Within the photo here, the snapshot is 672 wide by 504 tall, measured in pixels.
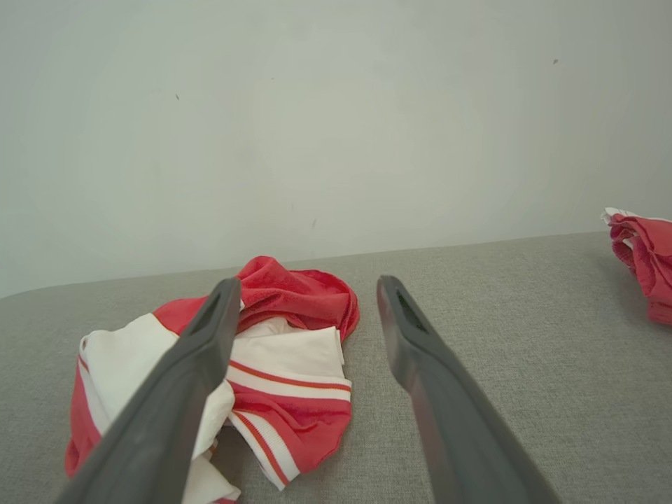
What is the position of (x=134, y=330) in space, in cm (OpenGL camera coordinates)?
(-14.1, -5.5, -22.8)

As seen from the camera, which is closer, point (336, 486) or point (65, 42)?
point (336, 486)

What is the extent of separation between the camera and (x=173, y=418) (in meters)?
0.062

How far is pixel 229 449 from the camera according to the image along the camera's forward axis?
213 mm

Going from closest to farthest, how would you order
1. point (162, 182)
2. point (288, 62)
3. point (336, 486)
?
point (336, 486), point (288, 62), point (162, 182)

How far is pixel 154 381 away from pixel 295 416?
0.158 m

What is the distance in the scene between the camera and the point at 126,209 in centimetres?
65.6

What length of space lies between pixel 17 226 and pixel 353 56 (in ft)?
2.504

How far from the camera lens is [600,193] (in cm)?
56.9

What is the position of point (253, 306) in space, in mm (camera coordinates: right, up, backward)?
(-62, -40, -250)

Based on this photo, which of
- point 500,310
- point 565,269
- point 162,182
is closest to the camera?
point 500,310

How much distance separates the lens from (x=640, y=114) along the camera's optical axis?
1.730ft

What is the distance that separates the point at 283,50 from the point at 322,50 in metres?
0.060

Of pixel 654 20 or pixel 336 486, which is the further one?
pixel 654 20

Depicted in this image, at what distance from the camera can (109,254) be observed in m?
0.694

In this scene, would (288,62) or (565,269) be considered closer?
(565,269)

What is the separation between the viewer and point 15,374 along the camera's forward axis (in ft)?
1.032

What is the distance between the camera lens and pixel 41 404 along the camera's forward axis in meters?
0.270

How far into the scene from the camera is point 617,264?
35.9cm

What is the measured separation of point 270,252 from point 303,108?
0.258 meters

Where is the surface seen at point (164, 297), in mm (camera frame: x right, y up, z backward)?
(-219, -57, -424)

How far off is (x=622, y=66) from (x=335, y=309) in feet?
1.867

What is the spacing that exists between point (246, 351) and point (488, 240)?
1.675 ft
